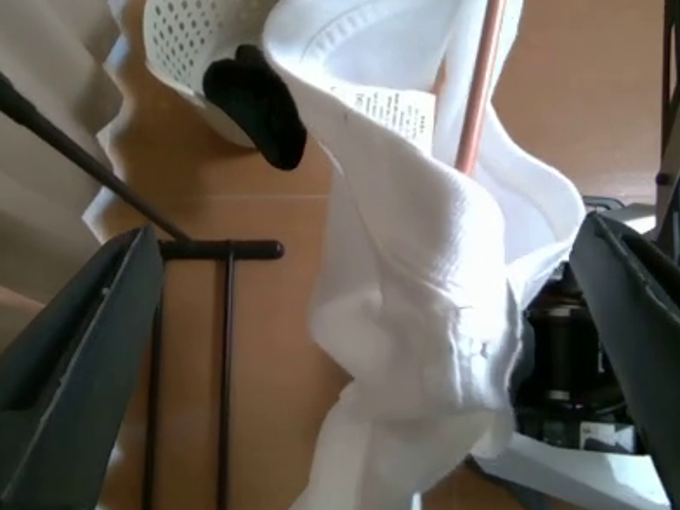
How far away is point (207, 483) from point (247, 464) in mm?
95

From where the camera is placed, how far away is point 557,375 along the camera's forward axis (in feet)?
3.32

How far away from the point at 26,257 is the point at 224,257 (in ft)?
1.37

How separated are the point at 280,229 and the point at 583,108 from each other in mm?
765

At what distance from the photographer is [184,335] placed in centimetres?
124.5

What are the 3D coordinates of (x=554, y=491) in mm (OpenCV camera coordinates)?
(360, 400, 938)

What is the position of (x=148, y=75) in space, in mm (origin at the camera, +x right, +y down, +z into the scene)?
(-478, -446, 1379)

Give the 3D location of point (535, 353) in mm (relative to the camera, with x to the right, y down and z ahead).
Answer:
(352, 178, 1015)

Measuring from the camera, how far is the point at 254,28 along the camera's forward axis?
1332 millimetres

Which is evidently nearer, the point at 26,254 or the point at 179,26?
the point at 26,254

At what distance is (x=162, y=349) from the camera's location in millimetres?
1241

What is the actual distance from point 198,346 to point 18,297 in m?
0.39

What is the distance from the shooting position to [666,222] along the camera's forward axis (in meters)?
0.45

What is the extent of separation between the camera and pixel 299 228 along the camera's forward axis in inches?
50.70

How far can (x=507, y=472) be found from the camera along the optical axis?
94.4cm

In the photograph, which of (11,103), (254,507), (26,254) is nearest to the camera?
(11,103)

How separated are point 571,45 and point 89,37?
1111 millimetres

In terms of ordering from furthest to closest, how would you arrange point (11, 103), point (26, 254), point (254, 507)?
point (254, 507) → point (26, 254) → point (11, 103)

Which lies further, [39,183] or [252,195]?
[252,195]

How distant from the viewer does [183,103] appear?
4.472ft

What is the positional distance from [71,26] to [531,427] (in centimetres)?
116.7

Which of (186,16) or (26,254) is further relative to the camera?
(186,16)

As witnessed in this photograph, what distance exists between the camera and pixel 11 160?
0.96 m
